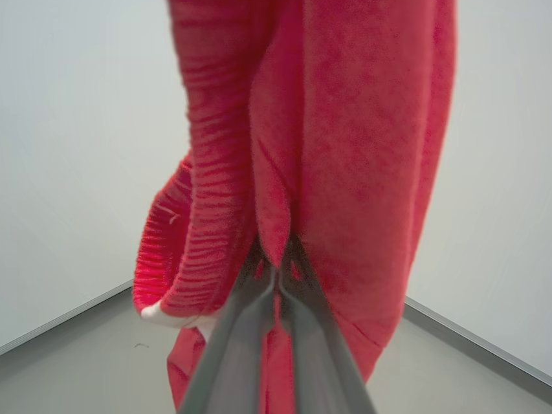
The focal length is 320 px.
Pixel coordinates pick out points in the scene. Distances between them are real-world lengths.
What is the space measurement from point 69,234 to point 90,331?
0.817 feet

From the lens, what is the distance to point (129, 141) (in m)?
0.572

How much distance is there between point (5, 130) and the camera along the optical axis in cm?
44.1

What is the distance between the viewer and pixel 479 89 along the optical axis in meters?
0.520

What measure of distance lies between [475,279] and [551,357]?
0.623ft

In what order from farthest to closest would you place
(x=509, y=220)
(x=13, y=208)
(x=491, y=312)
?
(x=491, y=312)
(x=509, y=220)
(x=13, y=208)

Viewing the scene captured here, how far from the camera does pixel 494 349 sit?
66.0cm

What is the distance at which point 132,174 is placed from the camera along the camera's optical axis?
591 mm

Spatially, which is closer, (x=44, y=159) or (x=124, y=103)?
(x=44, y=159)

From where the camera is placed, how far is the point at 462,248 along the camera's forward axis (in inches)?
24.20

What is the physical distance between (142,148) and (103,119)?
0.081 meters

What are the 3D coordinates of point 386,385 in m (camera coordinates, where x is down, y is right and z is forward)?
(0.364, 0.225, 0.621)

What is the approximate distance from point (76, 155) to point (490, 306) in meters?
0.801

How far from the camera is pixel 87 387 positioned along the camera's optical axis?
1.697 feet

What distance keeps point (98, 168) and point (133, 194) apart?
80 millimetres

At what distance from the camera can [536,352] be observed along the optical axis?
57.6 centimetres

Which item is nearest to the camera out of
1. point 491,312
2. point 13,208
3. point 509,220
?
point 13,208

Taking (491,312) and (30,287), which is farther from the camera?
(491,312)

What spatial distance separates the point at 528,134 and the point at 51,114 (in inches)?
28.36

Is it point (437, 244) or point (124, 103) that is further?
point (437, 244)

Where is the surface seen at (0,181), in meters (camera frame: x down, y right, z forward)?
(-0.039, -0.402, 0.448)

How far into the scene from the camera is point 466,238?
0.604 meters

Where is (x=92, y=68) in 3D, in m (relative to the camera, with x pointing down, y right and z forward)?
(-0.216, -0.285, 0.503)
